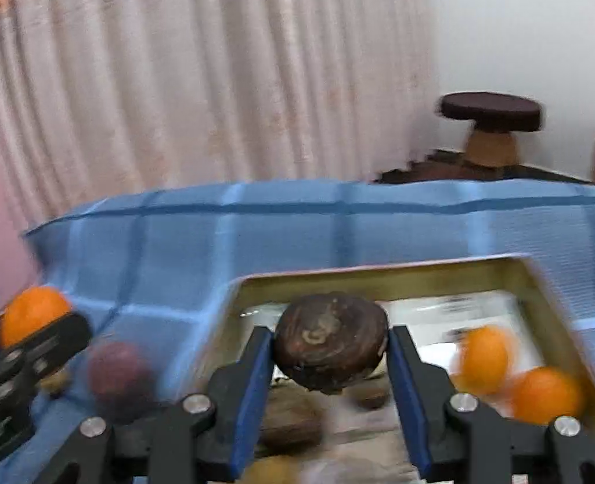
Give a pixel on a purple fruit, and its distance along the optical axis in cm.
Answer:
(118, 375), 18.0 cm

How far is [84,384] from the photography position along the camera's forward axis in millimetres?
224

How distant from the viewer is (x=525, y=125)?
1.517 m

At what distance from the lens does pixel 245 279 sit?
23.0cm

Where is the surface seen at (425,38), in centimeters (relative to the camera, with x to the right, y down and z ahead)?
(81.1, -134.1, 194.8)

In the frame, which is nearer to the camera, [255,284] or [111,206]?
[255,284]

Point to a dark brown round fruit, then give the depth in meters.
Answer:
(331, 347), 0.106 meters

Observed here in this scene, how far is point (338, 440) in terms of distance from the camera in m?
0.167

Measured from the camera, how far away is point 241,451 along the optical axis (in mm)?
69

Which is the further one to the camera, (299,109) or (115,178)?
(299,109)

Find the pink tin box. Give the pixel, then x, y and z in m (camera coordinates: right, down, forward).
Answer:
(373, 271), at (0.048, 0.018, 0.221)

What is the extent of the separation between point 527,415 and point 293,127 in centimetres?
139.4

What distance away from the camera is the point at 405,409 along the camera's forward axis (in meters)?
0.083

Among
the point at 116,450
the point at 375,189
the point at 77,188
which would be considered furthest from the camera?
the point at 77,188

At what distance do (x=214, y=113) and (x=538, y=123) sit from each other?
1587 mm

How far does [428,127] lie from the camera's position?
226.4 cm

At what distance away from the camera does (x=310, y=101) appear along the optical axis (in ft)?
4.722

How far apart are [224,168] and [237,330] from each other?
1142mm

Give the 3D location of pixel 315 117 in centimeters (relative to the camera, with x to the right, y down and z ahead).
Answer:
(7.3, -54.5, 149.7)

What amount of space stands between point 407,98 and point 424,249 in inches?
80.20
